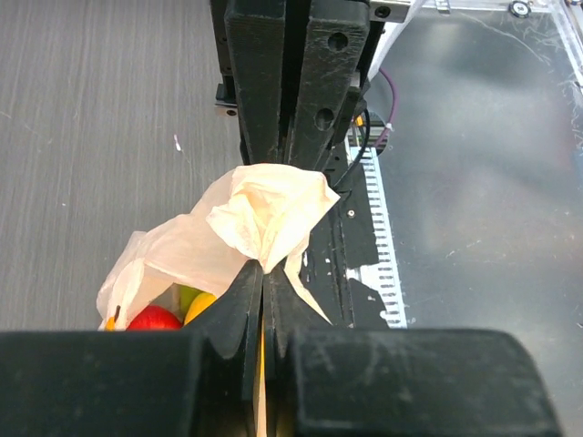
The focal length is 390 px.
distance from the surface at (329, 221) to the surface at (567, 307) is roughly 33.3 centimetres
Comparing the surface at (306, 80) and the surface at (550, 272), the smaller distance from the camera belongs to the surface at (306, 80).
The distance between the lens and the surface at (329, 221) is 52.5 centimetres.
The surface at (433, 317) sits 50.1 centimetres from the camera.
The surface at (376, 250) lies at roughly 51.8 centimetres from the camera.
